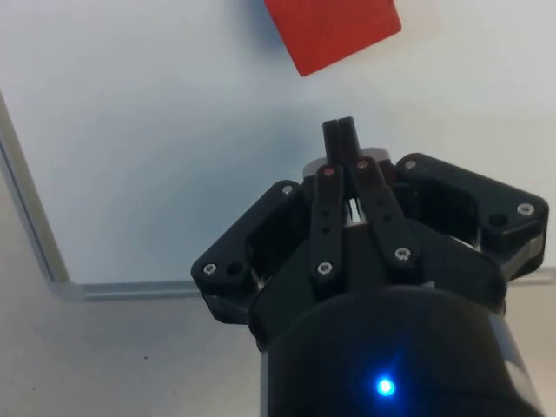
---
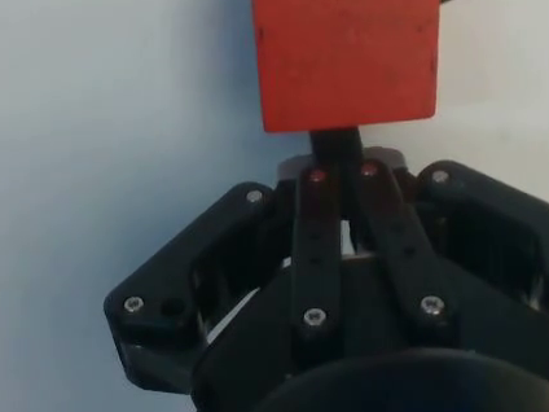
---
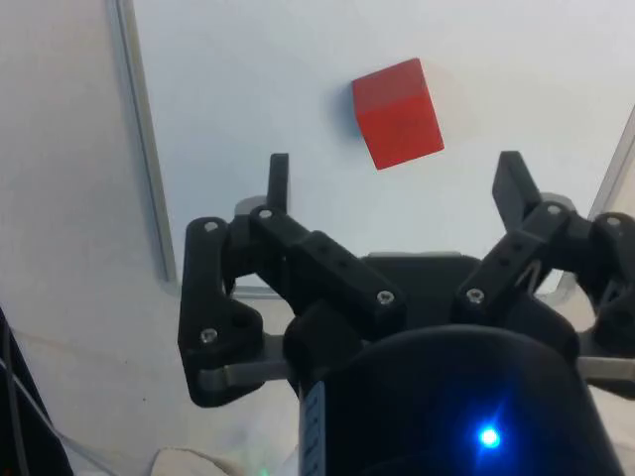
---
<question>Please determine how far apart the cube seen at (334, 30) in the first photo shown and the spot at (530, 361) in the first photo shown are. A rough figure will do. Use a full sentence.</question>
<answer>The straight-line distance between the cube seen at (334, 30) in the first photo shown and the spot at (530, 361) in the first photo shown is 37 centimetres.</answer>
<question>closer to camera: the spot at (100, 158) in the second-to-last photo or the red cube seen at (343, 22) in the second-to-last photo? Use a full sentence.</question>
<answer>Between the red cube seen at (343, 22) in the second-to-last photo and the spot at (100, 158) in the second-to-last photo, the nearer to the camera turns out to be the red cube seen at (343, 22) in the second-to-last photo.</answer>
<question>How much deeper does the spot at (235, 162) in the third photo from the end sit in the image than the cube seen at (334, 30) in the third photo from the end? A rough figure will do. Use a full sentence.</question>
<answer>Compared with the cube seen at (334, 30) in the third photo from the end, the spot at (235, 162) in the third photo from the end is farther from the lens by 11 centimetres.</answer>
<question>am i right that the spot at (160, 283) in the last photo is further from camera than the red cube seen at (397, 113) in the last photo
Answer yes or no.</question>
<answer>Yes.</answer>
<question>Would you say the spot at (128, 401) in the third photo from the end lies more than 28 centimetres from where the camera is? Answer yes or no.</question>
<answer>Yes.</answer>
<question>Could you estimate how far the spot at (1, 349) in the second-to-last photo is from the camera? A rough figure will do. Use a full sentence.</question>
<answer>In camera coordinates, the spot at (1, 349) in the second-to-last photo has a depth of 32 centimetres.</answer>
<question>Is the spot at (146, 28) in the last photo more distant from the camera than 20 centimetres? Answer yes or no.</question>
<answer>Yes.</answer>
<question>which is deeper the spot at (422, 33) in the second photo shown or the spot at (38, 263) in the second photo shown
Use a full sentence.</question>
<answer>Of the spot at (422, 33) in the second photo shown and the spot at (38, 263) in the second photo shown, the more distant from the viewpoint is the spot at (38, 263) in the second photo shown.</answer>
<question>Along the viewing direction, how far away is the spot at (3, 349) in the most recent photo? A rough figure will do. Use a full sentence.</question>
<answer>The picture puts the spot at (3, 349) in the most recent photo at a depth of 64 centimetres.</answer>
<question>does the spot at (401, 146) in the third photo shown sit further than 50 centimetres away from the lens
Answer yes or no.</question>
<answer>No.</answer>
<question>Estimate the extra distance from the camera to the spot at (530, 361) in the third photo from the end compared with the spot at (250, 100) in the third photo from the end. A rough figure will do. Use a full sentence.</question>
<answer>The front-to-back separation from the spot at (250, 100) in the third photo from the end back to the spot at (530, 361) in the third photo from the end is 16 centimetres.</answer>
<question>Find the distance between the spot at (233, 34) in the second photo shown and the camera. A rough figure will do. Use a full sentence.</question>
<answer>The estimated depth of the spot at (233, 34) in the second photo shown from the camera is 26 centimetres.</answer>
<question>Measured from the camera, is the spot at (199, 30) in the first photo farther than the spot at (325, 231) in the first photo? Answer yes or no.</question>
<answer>Yes.</answer>
